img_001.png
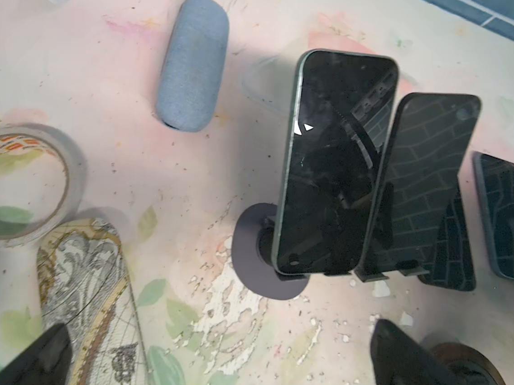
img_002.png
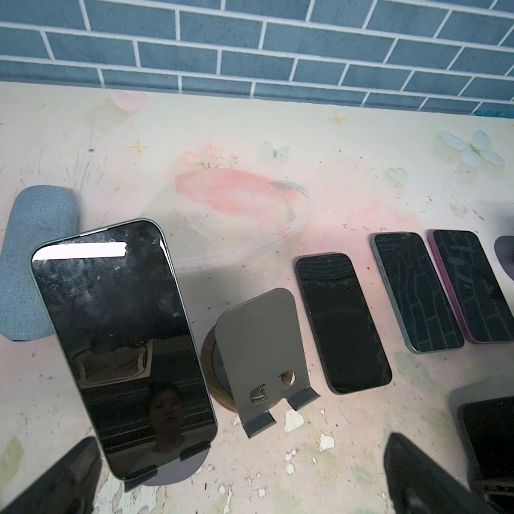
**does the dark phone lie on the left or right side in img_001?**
Right.

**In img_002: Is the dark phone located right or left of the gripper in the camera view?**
Left.

